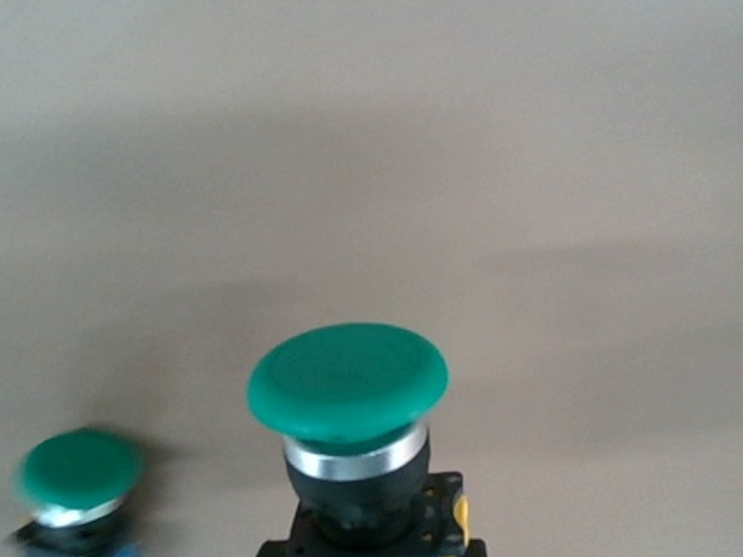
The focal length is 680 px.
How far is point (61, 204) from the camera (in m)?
0.22
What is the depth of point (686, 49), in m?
0.20
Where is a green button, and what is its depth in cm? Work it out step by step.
Position in the image: (343, 383)
Edges: (249, 406), (442, 361)
Size in pixels = √((442 - 249)² + (406 - 361)²) = 198 px
Real size ≈ 3.9 cm
Distance = focal length · real size / size in pixels = 680 · 3.9 / 198 = 13.4 cm
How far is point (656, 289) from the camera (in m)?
0.23
